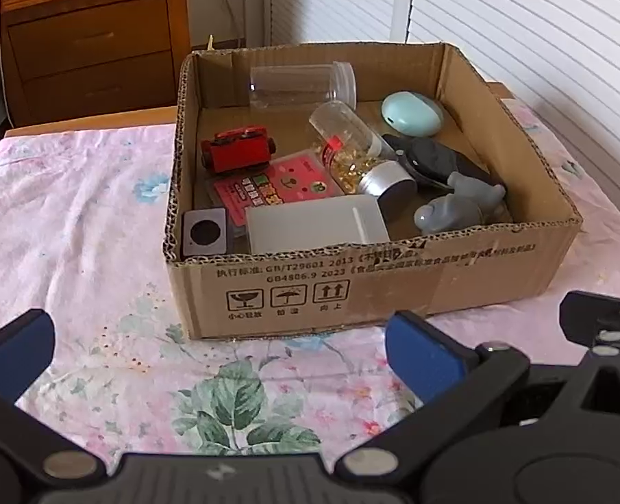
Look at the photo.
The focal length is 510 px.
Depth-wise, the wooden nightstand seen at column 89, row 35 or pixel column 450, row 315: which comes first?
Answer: pixel column 450, row 315
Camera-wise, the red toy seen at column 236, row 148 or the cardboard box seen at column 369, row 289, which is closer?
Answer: cardboard box
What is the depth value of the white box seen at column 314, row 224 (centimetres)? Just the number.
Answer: 30.5
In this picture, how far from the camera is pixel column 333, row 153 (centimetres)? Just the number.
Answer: 35.4
